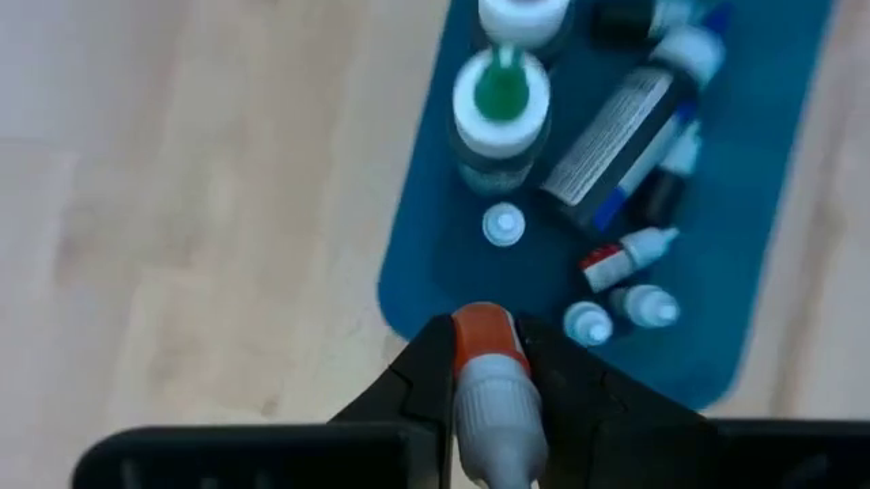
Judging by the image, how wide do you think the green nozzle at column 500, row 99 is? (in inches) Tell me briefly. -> It's about 0.6 in across.
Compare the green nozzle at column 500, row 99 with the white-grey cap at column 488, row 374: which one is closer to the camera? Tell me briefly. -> The white-grey cap, I think.
